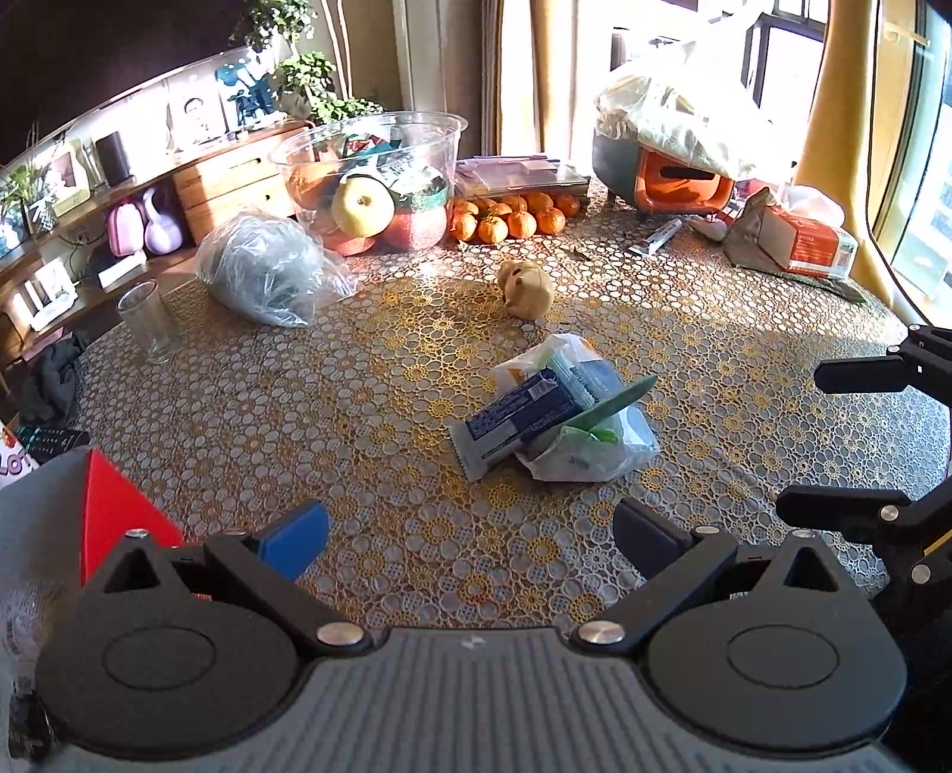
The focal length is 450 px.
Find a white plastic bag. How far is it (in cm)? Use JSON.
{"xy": [586, 443], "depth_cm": 27.4}
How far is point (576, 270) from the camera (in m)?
0.48
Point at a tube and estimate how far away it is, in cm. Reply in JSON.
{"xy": [655, 238], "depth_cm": 51.7}
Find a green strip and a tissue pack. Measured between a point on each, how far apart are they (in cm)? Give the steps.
Green strip: at (613, 405), depth ≈ 27.4 cm
Tissue pack: at (804, 244), depth ≈ 44.2 cm
Offset in the image plane ≈ 40.3 cm
Depth offset = 44.2 - 27.4 = 16.8 cm
Straight-line distance = sqrt(offset in the image plane^2 + depth offset^2) = sqrt(40.3^2 + 16.8^2) = 43.7 cm
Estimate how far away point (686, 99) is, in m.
0.43
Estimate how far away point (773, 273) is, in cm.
48.4
